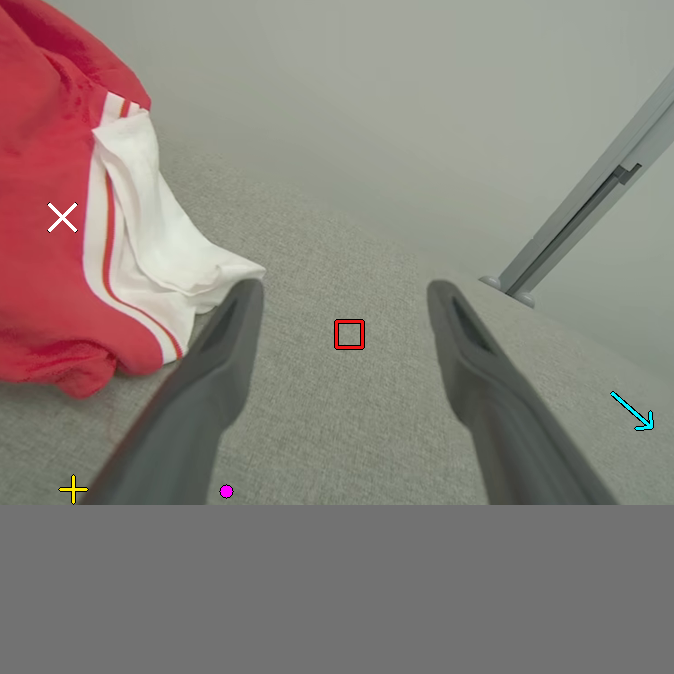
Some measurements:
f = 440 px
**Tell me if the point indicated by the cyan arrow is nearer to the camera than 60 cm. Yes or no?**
Yes

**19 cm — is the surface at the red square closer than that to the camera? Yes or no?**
No

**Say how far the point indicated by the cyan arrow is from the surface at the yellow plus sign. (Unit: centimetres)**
40.1 cm

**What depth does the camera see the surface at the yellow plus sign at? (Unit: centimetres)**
16.1 cm

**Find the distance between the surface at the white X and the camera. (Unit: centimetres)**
20.7 cm

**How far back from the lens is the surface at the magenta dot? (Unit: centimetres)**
17.9 cm

